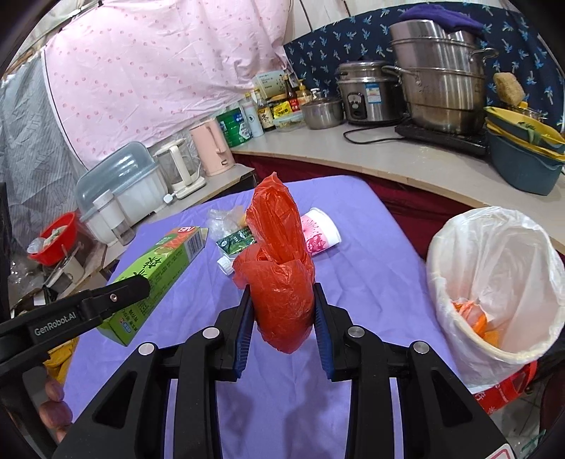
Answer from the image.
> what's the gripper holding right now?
the black gripper in the middle is holding a crumpled, reddish-orange plastic bag or wrapper.
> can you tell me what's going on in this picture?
black grippers are holding items over a table with a purple cover, with a lined bin on the right and a counter of pots and kitchen items behind.
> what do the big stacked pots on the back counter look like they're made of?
shiny metal, probably stainless steel
> Tell me how far into the scene the green carton near x=237, y=240 sits, measured from the camera. Reply in plain English.
Maybe 32.6cm.
> Please tell me the depth of the spot near x=320, y=233 as seen from the camera. Reply in plain English.
That's 29.8cm.
> What is the true 3D distance from the spot near x=320, y=233 to the crumpled red bag near x=279, y=268? Reply in plain English.
Around 20.5cm, point to point.
